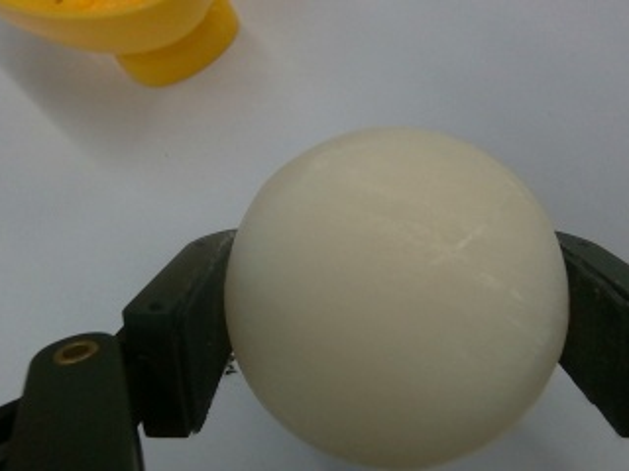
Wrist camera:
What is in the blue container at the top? The container at the top is yellow, not blue, and what's inside looks orange.
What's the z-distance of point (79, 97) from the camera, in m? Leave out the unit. 0.190
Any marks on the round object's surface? Yes, it has faint, pale scratch-like marks, mostly toward the right side.
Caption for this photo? Gripper holding an off-white ball
